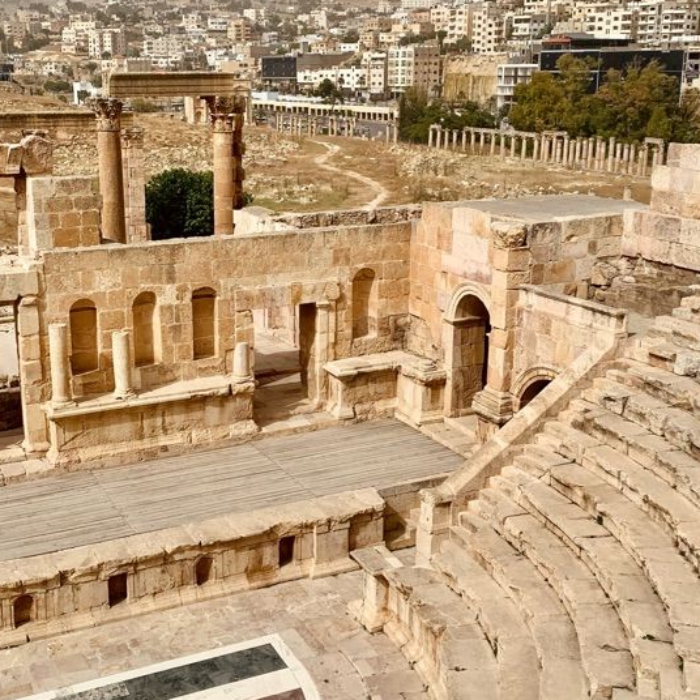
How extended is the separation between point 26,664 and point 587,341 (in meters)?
8.27

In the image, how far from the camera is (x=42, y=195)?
48.0ft

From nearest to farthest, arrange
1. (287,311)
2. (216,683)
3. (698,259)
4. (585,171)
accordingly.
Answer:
1. (216,683)
2. (698,259)
3. (287,311)
4. (585,171)

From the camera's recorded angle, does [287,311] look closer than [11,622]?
No

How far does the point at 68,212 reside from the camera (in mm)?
14829

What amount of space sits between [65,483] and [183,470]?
1.68 metres

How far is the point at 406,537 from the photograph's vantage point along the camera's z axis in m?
13.8

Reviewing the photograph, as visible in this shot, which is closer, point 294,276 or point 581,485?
point 581,485

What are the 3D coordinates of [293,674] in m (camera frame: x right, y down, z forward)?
(-0.63, 3.57, 10.74)

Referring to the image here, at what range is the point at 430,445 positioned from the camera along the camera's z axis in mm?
15497

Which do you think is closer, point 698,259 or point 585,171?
point 698,259

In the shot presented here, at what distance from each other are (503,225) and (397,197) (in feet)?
138

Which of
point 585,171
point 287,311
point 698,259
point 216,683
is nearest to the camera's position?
point 216,683

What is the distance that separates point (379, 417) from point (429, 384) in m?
1.17

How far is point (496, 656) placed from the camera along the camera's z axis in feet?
32.4

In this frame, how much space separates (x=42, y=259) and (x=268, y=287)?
3.56m

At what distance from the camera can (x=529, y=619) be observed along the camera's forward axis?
9.94 meters

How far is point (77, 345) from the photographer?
14.6 meters

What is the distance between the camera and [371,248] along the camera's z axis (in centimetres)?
1653

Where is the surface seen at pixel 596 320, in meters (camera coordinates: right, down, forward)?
(3.40, -0.41, 13.42)

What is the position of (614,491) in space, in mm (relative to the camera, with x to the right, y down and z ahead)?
(2979, 1596, 10981)

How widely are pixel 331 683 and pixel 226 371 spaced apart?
6.24m

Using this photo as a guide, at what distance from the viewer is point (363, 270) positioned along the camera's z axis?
54.5 feet
